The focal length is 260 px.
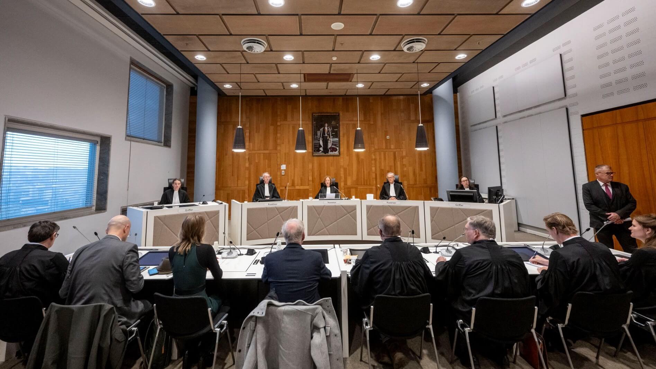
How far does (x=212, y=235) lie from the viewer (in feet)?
13.5

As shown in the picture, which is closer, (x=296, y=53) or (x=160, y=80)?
(x=296, y=53)

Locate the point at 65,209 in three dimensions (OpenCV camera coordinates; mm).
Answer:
(-4017, 379, 3963)

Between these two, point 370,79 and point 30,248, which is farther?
point 370,79

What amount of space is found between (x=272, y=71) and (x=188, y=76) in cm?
284

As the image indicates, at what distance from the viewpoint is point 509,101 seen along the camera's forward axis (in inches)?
235

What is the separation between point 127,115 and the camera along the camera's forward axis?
16.2ft

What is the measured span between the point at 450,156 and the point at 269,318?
21.9ft

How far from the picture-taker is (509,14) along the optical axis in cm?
372

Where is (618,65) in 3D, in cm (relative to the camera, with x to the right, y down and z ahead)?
(442, -180, 394)

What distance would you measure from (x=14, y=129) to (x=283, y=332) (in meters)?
4.34

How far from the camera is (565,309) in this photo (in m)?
1.92

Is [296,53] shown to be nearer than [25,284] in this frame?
No

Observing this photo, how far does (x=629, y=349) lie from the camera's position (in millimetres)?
2164

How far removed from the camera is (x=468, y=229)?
80.9 inches

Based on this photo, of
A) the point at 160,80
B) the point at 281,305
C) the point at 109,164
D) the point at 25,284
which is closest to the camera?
the point at 281,305

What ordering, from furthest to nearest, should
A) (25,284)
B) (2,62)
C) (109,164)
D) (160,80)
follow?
1. (160,80)
2. (109,164)
3. (2,62)
4. (25,284)

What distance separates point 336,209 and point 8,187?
4.49 meters

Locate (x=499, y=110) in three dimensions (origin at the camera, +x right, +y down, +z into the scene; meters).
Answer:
(4.16, -1.80, 6.27)

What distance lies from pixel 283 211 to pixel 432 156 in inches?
198

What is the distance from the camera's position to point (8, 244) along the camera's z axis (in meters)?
3.07

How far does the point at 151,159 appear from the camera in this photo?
5637mm

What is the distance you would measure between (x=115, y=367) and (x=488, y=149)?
771 centimetres
